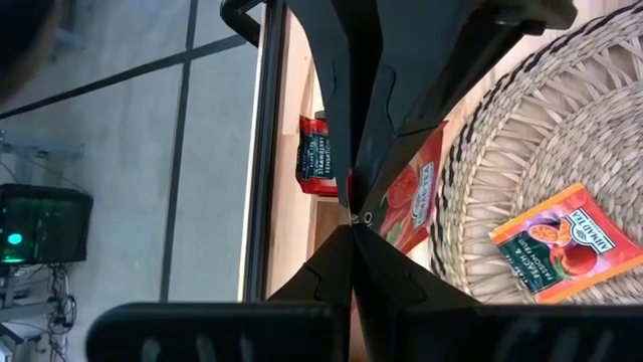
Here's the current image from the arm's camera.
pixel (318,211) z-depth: 30.9 centimetres
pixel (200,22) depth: 195.7 centimetres
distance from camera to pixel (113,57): 246.6 centimetres
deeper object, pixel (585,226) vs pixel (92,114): Pixel (92,114)
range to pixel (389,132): 8.7 centimetres
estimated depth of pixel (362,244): 8.8 centimetres
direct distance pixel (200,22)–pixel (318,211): 206.8 centimetres
